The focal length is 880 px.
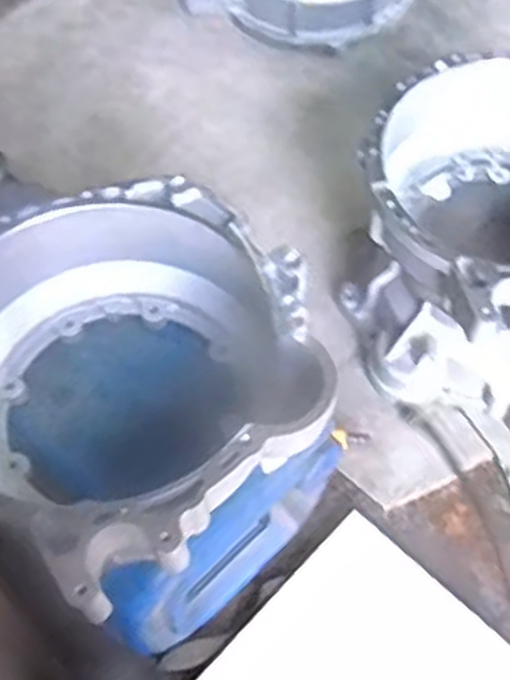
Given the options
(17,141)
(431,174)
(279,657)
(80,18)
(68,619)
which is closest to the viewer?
(68,619)

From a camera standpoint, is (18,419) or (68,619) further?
(18,419)

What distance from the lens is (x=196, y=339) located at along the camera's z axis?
854 millimetres

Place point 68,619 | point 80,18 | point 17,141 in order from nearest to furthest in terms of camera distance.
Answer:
point 68,619 < point 17,141 < point 80,18

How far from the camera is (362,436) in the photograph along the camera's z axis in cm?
101.1

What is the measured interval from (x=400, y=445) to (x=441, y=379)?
0.099 meters

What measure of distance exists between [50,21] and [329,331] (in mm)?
727

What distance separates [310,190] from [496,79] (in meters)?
0.305

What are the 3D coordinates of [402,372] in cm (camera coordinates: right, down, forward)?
(17.6, 3.9, 103.1)

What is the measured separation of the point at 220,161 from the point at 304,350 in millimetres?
609

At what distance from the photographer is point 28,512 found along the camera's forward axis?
25.21 inches

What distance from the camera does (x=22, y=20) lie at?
1.425m

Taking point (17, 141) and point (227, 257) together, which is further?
point (17, 141)

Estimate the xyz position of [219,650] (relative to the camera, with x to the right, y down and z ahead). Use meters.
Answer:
(-0.038, 0.329, 0.915)

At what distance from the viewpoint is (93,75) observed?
1.362 m

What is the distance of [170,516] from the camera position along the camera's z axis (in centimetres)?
64.2

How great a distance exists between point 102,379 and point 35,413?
0.230ft

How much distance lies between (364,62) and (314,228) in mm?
310

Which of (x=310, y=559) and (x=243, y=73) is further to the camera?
(x=243, y=73)

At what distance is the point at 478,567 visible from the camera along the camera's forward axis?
3.147 feet

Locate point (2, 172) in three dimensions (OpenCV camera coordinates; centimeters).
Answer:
(-34.8, -23.0, 124.8)

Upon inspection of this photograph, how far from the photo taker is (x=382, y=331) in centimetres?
104.3

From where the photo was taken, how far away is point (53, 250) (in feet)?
2.592
